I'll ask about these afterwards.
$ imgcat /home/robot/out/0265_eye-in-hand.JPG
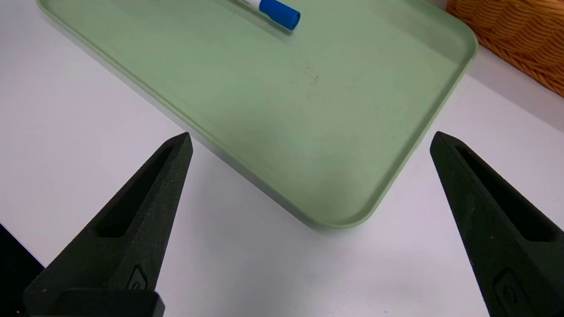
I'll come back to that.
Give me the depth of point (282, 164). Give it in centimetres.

26.1 cm

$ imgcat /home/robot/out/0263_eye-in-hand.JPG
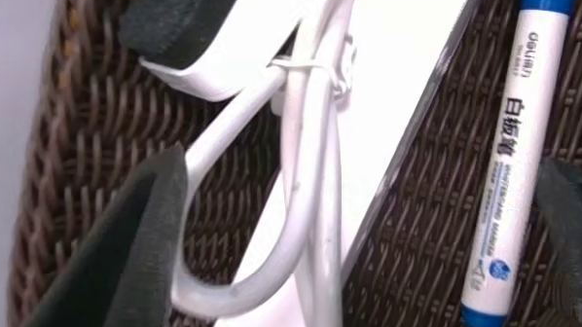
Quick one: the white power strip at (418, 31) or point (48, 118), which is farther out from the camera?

point (48, 118)

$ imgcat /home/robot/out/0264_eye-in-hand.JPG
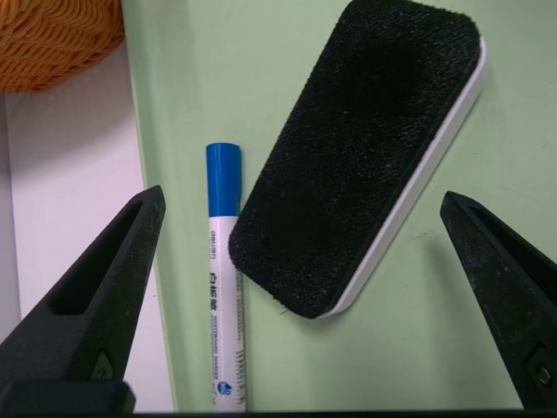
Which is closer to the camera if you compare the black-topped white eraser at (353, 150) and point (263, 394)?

the black-topped white eraser at (353, 150)

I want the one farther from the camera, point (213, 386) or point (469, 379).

point (213, 386)

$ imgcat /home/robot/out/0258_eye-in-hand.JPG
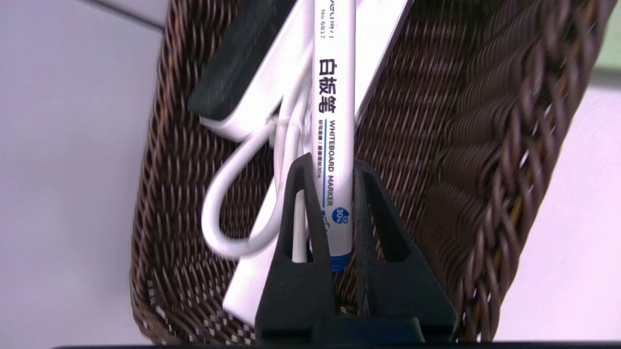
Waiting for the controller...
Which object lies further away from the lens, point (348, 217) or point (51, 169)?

point (51, 169)

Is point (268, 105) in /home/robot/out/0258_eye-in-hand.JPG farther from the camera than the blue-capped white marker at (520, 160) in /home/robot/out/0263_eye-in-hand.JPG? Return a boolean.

false

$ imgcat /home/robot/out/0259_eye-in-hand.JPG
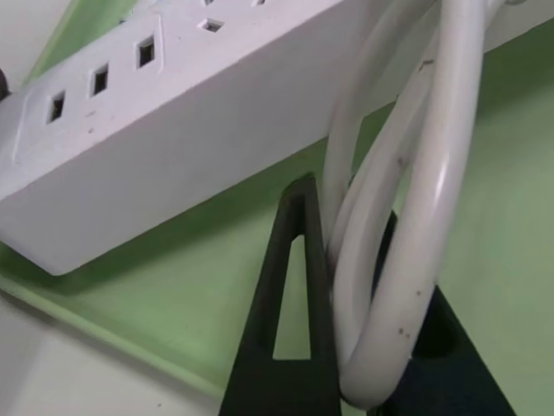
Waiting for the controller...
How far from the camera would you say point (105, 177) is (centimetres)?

12.5 cm

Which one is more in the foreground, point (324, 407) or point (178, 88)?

point (324, 407)

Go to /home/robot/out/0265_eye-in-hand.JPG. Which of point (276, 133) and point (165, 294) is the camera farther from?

point (276, 133)

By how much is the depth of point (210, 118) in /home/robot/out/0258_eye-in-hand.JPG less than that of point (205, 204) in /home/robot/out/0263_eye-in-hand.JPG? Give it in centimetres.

9.2 cm

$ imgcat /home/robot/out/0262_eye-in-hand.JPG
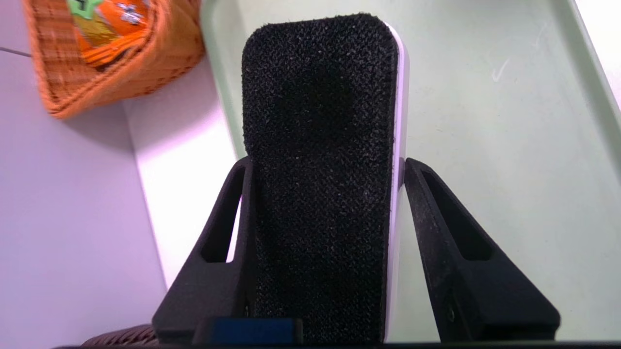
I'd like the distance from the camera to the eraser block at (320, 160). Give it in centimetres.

11.6 cm

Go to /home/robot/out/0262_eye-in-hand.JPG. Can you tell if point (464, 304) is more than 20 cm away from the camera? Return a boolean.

false

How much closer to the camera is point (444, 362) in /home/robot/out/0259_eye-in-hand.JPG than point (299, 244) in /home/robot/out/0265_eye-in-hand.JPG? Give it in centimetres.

15.9 cm

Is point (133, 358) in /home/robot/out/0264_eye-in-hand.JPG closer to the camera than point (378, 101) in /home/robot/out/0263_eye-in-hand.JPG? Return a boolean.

false

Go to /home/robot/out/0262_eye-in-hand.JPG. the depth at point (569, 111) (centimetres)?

18.7 cm

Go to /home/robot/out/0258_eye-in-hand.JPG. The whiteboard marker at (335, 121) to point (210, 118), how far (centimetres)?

7.8 cm

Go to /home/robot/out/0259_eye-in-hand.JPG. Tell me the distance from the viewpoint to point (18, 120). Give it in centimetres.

14.0 cm

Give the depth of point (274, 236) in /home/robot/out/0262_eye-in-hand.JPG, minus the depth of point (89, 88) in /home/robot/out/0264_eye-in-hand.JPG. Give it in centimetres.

-14.4 cm

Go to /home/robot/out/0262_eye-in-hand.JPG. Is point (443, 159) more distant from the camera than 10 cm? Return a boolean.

true

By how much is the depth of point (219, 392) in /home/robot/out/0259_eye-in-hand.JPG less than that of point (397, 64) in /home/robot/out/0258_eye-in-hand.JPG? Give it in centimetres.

8.5 cm

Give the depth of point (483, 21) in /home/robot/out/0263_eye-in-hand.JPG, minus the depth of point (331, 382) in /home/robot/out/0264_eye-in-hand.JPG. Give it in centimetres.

5.9 cm

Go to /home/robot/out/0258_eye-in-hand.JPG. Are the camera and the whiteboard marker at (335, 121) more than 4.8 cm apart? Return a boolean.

true

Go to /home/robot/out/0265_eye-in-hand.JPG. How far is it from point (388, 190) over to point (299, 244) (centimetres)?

8.4 cm

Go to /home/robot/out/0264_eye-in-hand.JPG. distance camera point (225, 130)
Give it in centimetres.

20.7 cm

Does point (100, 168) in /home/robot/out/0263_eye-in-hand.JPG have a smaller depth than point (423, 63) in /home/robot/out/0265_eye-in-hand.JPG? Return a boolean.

true

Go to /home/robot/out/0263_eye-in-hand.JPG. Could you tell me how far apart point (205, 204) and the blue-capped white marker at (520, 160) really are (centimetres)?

12.3 cm

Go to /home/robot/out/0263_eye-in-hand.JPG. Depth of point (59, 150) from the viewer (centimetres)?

20.8 cm

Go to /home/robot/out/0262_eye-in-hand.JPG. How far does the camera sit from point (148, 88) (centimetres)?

34.1 cm

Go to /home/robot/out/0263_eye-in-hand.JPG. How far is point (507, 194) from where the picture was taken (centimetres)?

21.5 cm

